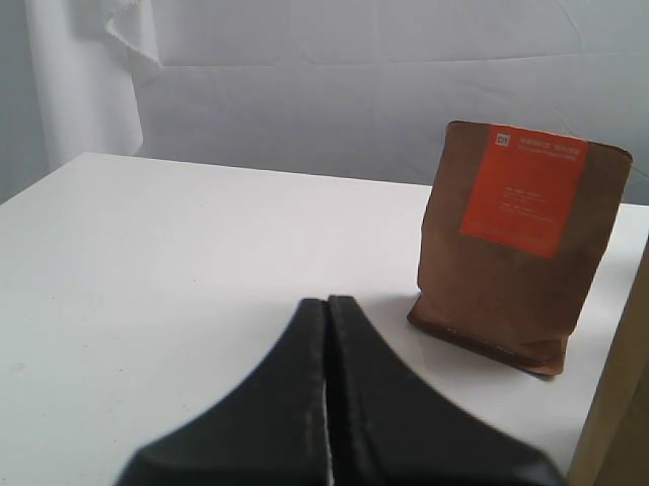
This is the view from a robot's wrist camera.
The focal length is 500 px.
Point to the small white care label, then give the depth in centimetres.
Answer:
no small white care label visible
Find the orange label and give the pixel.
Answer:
[517, 243]
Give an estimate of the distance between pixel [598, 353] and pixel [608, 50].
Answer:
52.5 cm
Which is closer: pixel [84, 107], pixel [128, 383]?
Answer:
pixel [128, 383]
